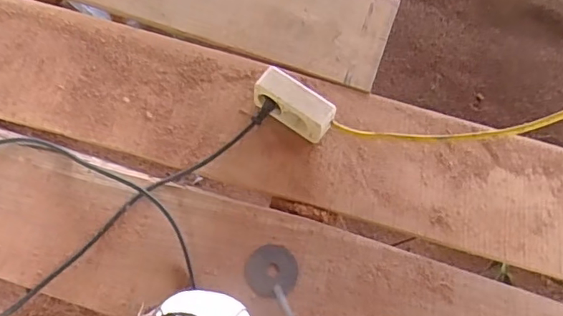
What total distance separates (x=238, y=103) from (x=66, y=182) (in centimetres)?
24.8

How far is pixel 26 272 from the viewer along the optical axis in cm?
59.9

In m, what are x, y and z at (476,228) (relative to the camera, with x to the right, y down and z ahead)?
(0.260, 0.094, 0.685)

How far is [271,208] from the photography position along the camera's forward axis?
67.4 centimetres

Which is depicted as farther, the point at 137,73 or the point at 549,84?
the point at 549,84

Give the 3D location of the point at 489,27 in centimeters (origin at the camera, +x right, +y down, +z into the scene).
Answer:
(89.2, -56.0, 220.7)

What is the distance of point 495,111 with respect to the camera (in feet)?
6.412

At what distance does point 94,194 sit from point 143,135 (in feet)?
0.337

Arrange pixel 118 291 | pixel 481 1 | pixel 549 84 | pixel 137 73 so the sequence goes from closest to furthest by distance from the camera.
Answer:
pixel 118 291
pixel 137 73
pixel 549 84
pixel 481 1

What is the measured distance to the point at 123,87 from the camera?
72.2cm

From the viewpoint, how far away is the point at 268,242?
25.50 inches

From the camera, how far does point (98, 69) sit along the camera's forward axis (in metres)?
0.734

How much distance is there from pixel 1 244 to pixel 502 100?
184.3 cm

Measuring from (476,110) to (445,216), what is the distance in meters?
1.379

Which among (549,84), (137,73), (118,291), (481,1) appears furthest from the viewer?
(481,1)

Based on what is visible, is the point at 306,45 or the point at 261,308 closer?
the point at 261,308

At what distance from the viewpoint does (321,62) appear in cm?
77.5

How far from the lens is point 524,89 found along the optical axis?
2.011 m

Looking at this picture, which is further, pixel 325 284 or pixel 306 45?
pixel 306 45

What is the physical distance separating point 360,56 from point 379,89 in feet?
3.818

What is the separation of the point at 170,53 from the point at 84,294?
358 millimetres

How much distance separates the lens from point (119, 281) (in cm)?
60.5

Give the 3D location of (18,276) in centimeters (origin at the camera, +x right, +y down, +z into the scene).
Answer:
(-30.5, 13.7, 59.6)
